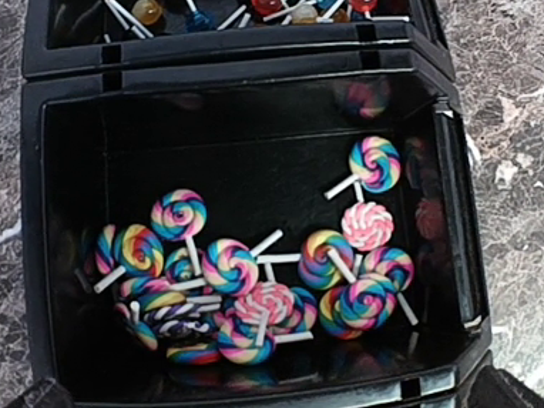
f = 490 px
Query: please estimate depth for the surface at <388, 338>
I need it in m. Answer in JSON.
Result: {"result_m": 0.212}
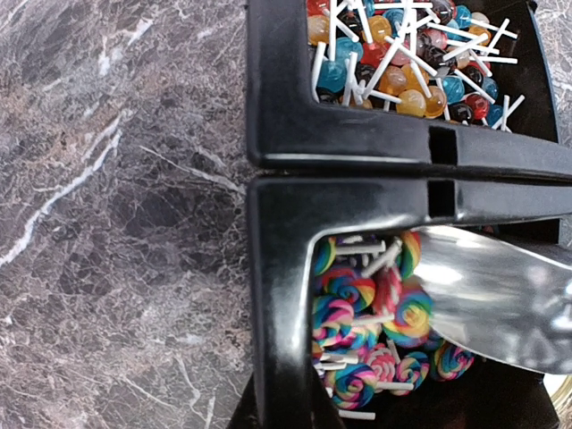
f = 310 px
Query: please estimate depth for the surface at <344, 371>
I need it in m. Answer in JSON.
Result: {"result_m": 0.115}
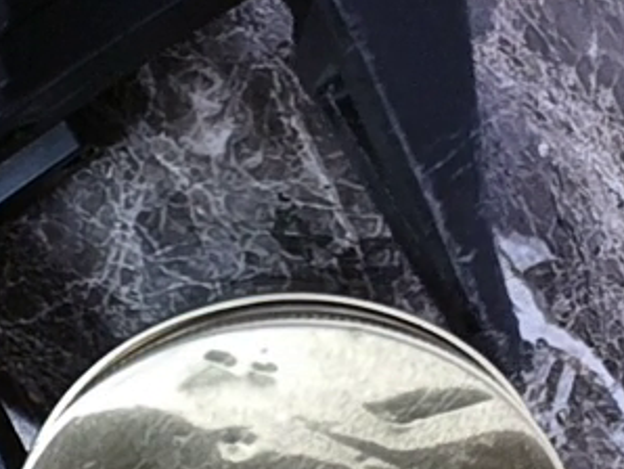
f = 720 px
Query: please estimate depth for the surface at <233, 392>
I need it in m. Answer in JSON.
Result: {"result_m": 0.086}
